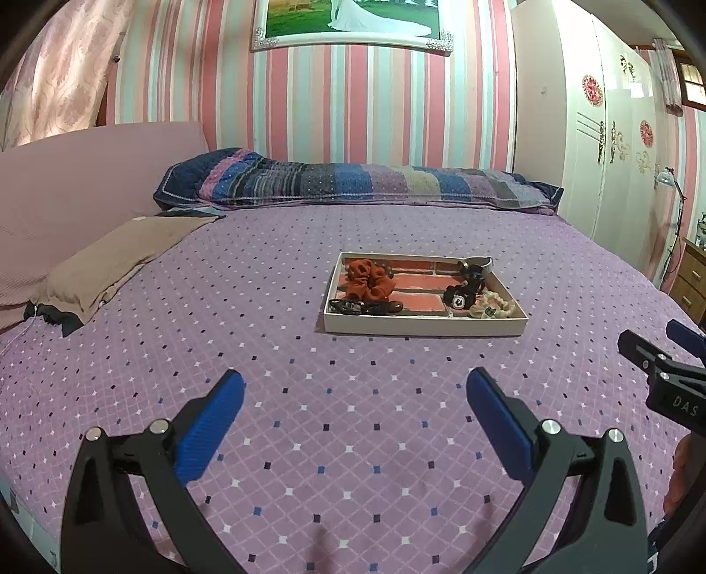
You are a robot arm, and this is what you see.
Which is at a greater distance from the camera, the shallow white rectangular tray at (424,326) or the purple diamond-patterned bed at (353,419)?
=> the shallow white rectangular tray
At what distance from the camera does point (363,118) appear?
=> 152.8cm
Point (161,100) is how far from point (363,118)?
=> 132.4cm
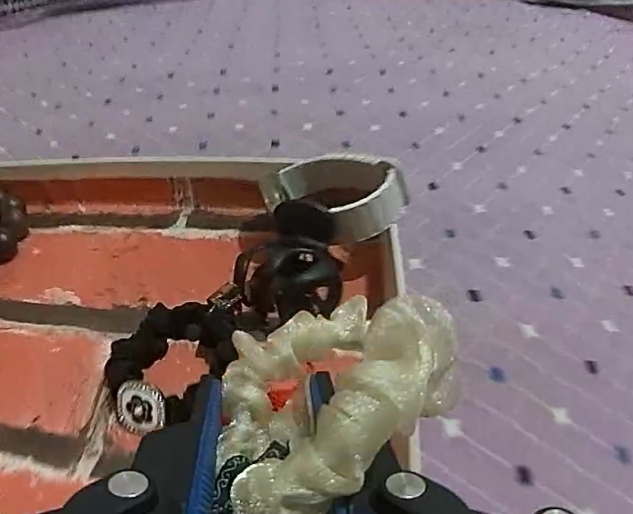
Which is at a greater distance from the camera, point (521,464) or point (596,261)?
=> point (596,261)
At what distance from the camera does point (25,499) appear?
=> 15.7cm
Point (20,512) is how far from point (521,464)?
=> 19.9cm
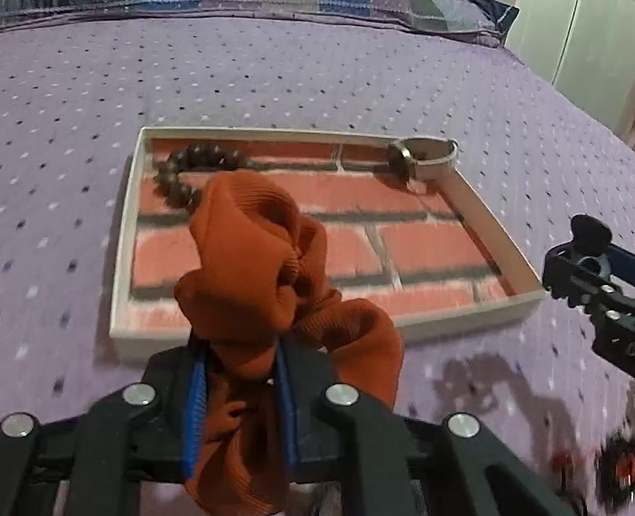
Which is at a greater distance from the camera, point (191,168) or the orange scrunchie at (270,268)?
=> point (191,168)
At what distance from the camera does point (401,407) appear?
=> 24.3cm
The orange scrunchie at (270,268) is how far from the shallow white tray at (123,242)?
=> 19.9cm
